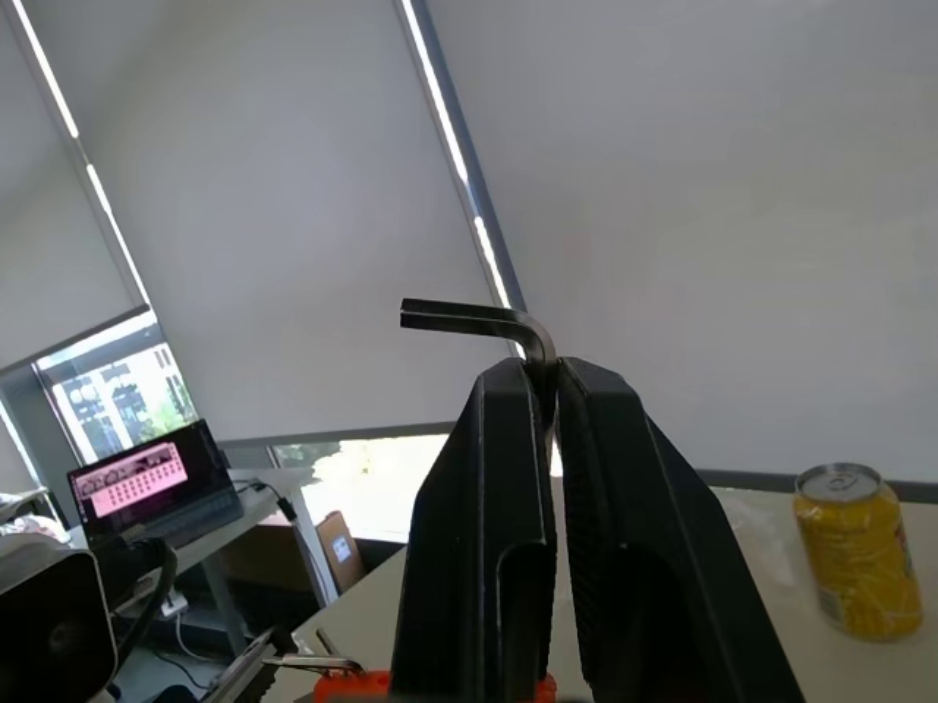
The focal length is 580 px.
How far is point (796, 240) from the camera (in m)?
0.57
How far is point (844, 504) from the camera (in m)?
0.36
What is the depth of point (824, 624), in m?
0.39
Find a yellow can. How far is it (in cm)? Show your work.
Pixel: (846, 548)
Edge pixels: (836, 463), (880, 641)
Size in pixels = √((880 - 836)² + (641 - 463)²) = 183 px
Real size ≈ 11.2 cm
Distance from the camera = focal length × real size / size in pixels = 580 × 11.2 / 183 = 35.5 cm
